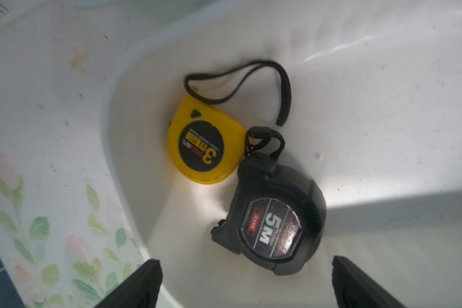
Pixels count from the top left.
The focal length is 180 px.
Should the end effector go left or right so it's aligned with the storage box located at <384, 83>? right
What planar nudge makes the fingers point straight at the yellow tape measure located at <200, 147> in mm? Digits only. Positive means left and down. 33, -36
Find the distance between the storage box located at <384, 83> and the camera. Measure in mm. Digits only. 117
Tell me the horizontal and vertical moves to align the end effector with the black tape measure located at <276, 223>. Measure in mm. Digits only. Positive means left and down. -19, -4
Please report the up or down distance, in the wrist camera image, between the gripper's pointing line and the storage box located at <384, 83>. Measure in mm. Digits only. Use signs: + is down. -76
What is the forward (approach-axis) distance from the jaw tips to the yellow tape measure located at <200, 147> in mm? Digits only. 56
